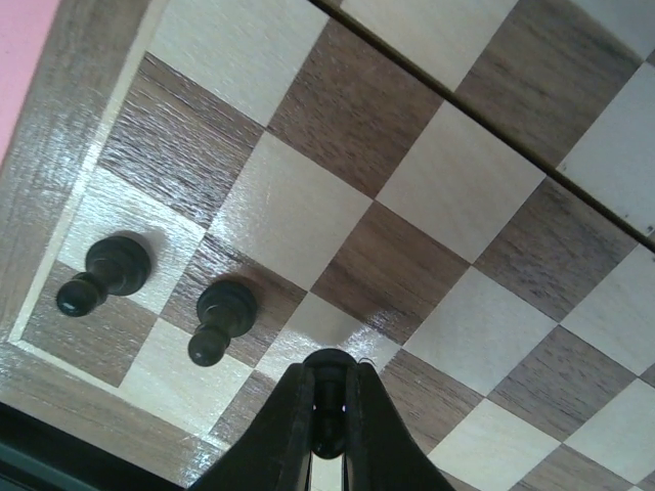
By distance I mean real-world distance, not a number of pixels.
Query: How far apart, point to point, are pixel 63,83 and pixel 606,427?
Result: The Euclidean distance from pixel 63,83 to pixel 606,427 measures 17.3 cm.
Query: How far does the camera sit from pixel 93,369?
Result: Looking through the camera, pixel 93,369 is about 11.8 cm away.
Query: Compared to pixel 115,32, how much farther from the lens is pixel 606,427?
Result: The offset in depth of pixel 606,427 relative to pixel 115,32 is 3.2 cm.
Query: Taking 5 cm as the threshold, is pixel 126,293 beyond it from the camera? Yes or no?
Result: yes
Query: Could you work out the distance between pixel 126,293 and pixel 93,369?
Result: A straight line from pixel 126,293 to pixel 93,369 would be 3.5 cm long.
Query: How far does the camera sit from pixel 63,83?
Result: From where the picture was taken, pixel 63,83 is about 9.1 cm away.
